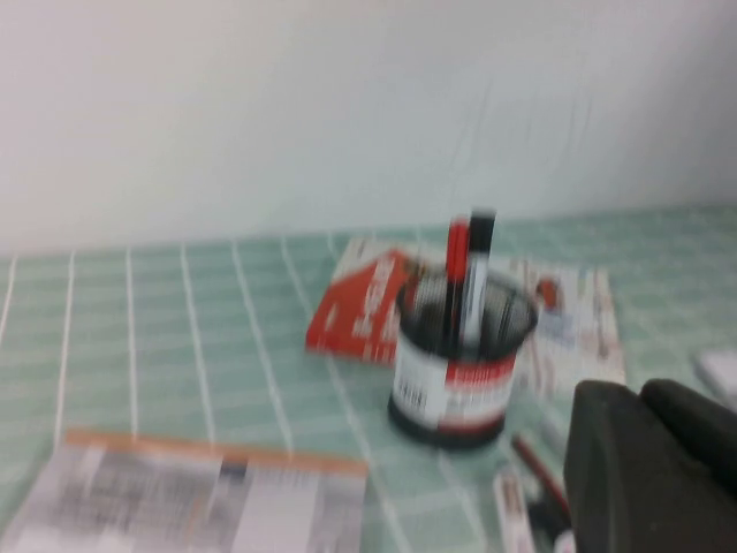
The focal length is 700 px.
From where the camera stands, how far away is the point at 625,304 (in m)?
0.625

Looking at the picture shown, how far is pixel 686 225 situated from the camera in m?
0.771

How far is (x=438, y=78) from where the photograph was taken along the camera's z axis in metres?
0.649

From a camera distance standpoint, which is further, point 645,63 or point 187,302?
point 645,63

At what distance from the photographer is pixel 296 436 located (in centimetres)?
46.1

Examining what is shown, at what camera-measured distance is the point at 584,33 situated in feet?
2.182

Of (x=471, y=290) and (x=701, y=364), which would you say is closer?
(x=471, y=290)

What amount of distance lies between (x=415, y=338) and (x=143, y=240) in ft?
1.094

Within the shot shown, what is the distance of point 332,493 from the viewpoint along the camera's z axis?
1.317 ft

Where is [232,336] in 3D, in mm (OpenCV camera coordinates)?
(-102, 41, 549)

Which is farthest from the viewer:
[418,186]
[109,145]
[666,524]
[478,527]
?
[418,186]

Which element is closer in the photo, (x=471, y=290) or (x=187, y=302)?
(x=471, y=290)

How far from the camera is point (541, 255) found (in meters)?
0.692

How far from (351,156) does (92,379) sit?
1.034ft

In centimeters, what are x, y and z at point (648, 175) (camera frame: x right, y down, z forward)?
(32.3, -12.3, 79.0)

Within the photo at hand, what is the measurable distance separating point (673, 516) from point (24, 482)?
1.327 ft

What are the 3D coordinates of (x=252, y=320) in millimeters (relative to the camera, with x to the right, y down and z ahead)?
(-88, 29, 569)

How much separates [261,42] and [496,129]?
25.1 centimetres

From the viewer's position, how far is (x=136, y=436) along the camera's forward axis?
1.432ft

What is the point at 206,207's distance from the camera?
2.150 feet

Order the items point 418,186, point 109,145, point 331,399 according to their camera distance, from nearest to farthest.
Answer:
point 331,399
point 109,145
point 418,186

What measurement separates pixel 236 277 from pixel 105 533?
290 millimetres

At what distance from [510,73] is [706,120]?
25.5 centimetres
